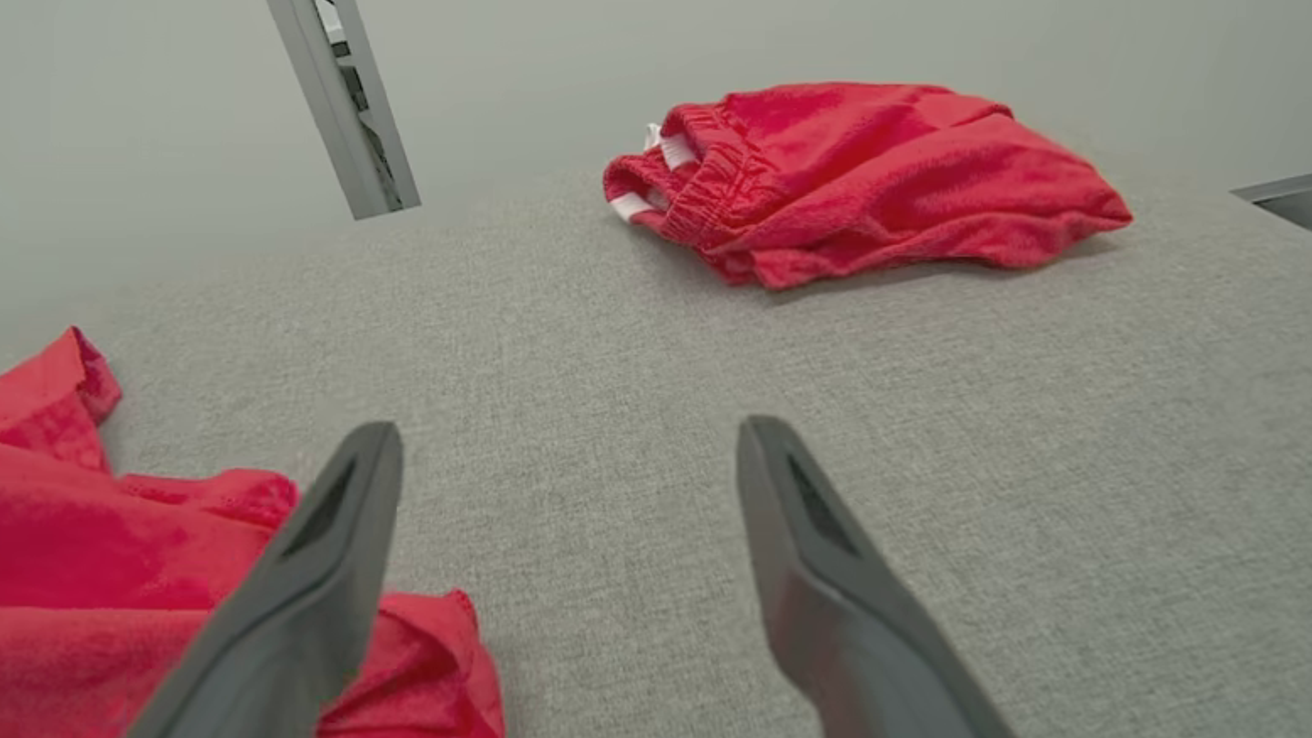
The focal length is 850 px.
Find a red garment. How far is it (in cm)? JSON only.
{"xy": [848, 179], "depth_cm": 29.9}
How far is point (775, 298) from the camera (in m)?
0.313
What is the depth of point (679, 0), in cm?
73.5
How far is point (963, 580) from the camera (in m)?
0.200
